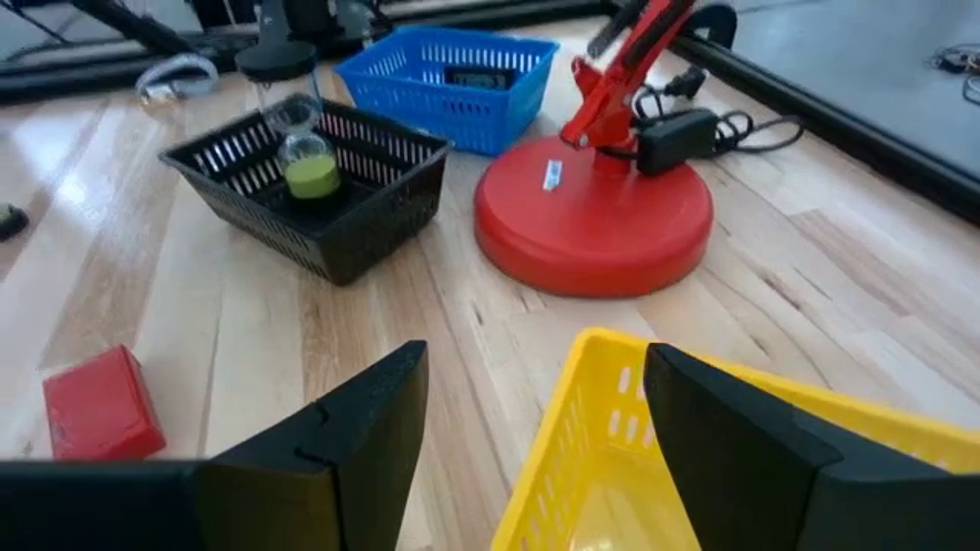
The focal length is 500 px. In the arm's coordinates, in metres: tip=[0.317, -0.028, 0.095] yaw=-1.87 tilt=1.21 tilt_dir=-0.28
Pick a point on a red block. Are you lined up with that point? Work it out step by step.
Red block: at (103, 423)
Spot straight below the gripper: (538, 479)
Error right in the image ≈ -0.184 m
Error up in the image ≈ 0.049 m
Image right, in the arm's axes = (cos(yaw), sin(yaw)) = (cos(-1.87), sin(-1.87)) = (-0.295, -0.956)
Image up, in the arm's axes = (-sin(yaw), cos(yaw)) = (0.956, -0.295)
Move = error right × image right + error up × image up = -0.184 × (-0.295, -0.956) + 0.049 × (0.956, -0.295) = (0.101, 0.161) m
Target = tip + move = (0.317, -0.028) + (0.101, 0.161) = (0.418, 0.133) m
Distance to move = √(0.101² + 0.161²) = 0.190 m
Lined up (within 0.02 m)? 0.190 ≥ 0.02, so no
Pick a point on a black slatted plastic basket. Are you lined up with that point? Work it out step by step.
Black slatted plastic basket: at (342, 238)
Spot straight below the gripper: (538, 479)
Error right in the image ≈ -0.090 m
Error up in the image ≈ 0.136 m
Image right, in the arm's axes = (cos(yaw), sin(yaw)) = (cos(-1.87), sin(-1.87)) = (-0.295, -0.956)
Image up, in the arm's axes = (-sin(yaw), cos(yaw)) = (0.956, -0.295)
Move = error right × image right + error up × image up = -0.090 × (-0.295, -0.956) + 0.136 × (0.956, -0.295) = (0.157, 0.046) m
Target = tip + move = (0.317, -0.028) + (0.157, 0.046) = (0.474, 0.018) m
Distance to move = √(0.157² + 0.046²) = 0.164 m
Lined up (within 0.02 m)? 0.164 ≥ 0.02, so no
